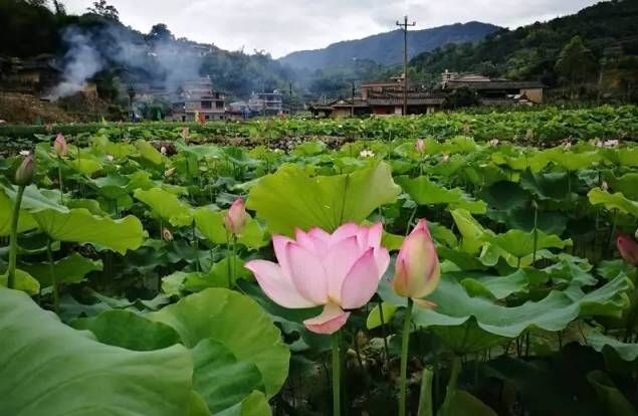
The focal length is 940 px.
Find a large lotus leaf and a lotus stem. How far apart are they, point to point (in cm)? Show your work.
Large lotus leaf: pixel (513, 316), depth ≈ 217.7 cm
Lotus stem: pixel (14, 238), depth ≈ 216.4 cm
Offset in the image plane ≈ 116.4 cm
Depth offset = 217.7 − 216.4 = 1.3 cm
Distance = √(offset in the image plane² + depth offset²) = √(116.4² + 1.3²) = 116.4 cm
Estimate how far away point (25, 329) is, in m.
2.10
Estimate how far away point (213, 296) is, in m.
2.16
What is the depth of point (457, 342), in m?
2.17
